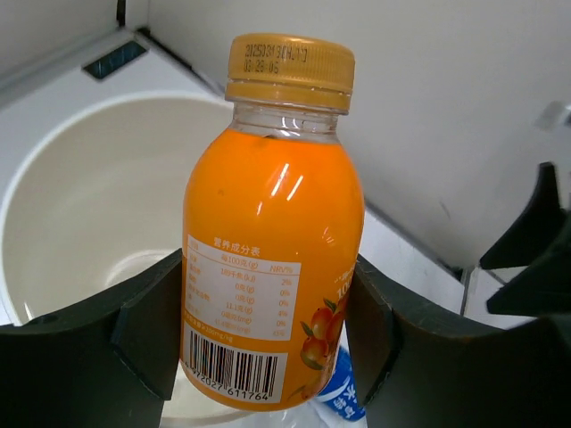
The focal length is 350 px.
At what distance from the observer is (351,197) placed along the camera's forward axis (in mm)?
108

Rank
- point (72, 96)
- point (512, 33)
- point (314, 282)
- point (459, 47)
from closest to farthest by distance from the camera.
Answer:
point (314, 282) → point (512, 33) → point (459, 47) → point (72, 96)

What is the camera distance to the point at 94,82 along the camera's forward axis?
478 mm

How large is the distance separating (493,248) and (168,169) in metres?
0.338

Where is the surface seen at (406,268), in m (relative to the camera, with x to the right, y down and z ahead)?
(0.206, 0.083, 0.565)

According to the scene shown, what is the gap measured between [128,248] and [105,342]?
10.12 inches

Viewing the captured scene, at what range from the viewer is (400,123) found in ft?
1.742

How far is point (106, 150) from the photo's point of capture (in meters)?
0.224

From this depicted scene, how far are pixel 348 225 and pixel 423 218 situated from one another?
0.586 meters

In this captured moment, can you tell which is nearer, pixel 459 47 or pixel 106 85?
pixel 459 47

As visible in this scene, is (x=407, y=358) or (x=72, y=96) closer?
(x=407, y=358)

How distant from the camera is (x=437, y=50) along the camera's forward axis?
439 millimetres

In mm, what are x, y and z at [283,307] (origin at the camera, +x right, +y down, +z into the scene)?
(1, 26, 102)

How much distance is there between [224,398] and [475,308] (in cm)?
60.2

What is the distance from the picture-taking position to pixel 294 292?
0.101 metres

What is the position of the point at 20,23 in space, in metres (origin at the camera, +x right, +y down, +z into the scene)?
(-0.323, -0.242, 0.434)

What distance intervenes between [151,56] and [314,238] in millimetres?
548

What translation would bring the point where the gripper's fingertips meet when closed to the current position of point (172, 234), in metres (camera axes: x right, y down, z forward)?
(-0.095, 0.000, 0.180)

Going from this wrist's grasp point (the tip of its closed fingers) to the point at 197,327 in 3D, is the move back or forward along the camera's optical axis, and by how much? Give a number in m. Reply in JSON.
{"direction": "back", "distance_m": 0.039}

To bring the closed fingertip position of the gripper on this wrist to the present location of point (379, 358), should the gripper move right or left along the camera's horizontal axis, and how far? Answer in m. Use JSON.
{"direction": "right", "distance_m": 0.031}

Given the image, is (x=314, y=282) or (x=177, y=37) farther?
(x=177, y=37)

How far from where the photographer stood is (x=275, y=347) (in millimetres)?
105

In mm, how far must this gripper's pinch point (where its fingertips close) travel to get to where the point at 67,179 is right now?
132

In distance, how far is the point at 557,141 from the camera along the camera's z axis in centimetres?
44.7

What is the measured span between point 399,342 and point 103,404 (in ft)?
0.214

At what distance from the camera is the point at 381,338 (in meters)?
0.087

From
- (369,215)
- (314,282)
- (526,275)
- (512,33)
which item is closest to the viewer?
(314,282)
